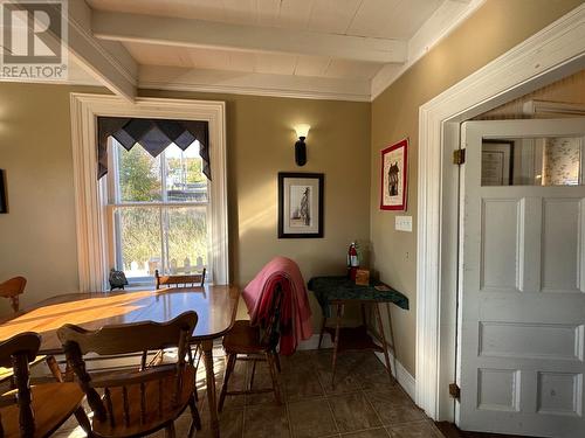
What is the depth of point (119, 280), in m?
2.289
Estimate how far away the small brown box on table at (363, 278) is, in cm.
225.8
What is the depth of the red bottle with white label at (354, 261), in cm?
242.6
